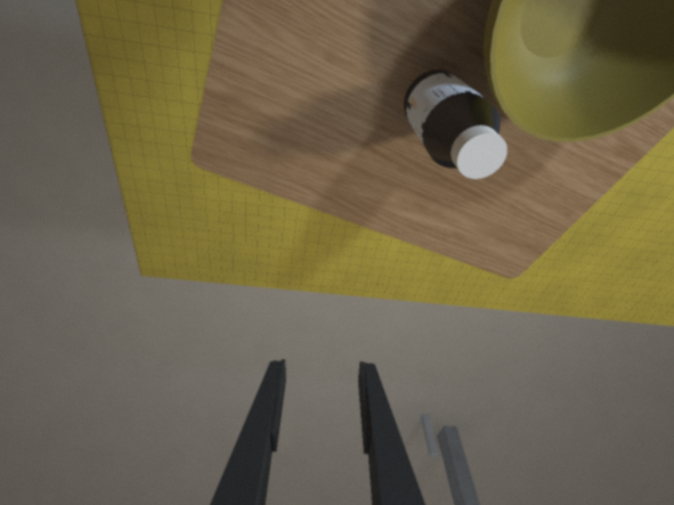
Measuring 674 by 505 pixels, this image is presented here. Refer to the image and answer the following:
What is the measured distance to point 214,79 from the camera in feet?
0.960

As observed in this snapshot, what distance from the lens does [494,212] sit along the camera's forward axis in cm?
39.0

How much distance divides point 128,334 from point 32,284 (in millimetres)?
399

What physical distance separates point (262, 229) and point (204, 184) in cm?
7.9

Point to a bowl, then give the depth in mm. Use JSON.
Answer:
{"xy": [587, 48], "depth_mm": 285}

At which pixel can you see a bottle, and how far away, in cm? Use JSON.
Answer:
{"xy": [455, 124], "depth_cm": 22.7}

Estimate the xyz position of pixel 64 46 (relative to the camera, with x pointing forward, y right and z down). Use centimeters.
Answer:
(81.9, -66.1, -50.1)

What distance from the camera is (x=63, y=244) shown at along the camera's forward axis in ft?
3.905

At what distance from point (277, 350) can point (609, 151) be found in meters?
1.479

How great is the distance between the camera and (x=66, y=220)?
1130 mm

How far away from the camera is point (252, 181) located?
35.5 cm

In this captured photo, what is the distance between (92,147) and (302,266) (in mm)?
915

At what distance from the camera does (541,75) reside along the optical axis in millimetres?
295

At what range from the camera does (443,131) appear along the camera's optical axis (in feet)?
0.764

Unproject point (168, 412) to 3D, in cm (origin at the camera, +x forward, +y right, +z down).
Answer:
(193.2, -93.4, 88.2)

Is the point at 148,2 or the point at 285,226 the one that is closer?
the point at 148,2

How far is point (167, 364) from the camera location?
1.651 meters

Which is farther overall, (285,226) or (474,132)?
(285,226)
